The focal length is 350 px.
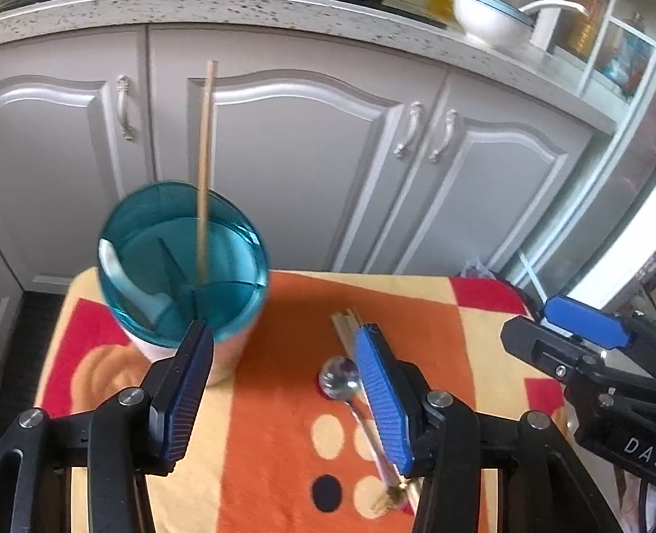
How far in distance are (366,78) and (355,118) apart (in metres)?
0.069

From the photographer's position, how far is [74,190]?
49.8cm

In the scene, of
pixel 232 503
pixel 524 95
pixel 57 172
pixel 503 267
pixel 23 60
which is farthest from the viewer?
pixel 503 267

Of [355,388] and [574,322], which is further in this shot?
[355,388]

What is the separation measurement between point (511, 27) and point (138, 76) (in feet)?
1.887

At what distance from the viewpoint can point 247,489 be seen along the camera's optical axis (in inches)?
9.48

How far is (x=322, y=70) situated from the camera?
43.7cm

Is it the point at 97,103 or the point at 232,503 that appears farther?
the point at 97,103

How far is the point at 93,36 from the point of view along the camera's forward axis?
0.311 m

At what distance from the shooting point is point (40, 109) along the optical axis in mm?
363

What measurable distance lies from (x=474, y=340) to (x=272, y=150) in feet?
1.320

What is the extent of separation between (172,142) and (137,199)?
1.014 feet

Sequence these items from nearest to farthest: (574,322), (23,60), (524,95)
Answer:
(574,322) → (23,60) → (524,95)

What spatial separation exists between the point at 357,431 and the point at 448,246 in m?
0.605

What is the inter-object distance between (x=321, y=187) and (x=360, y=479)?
472 millimetres

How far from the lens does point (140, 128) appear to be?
1.455 feet

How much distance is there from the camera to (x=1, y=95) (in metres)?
0.315

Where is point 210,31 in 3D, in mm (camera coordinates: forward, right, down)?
(357, -142, -301)

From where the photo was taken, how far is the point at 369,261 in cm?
80.0

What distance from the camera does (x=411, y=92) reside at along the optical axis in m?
0.484

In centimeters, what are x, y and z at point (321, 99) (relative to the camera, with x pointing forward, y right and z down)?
(47.3, -0.5, -24.3)

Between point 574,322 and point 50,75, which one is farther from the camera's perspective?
point 50,75

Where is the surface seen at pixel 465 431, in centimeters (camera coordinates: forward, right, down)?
(7.0, 3.2, 3.7)
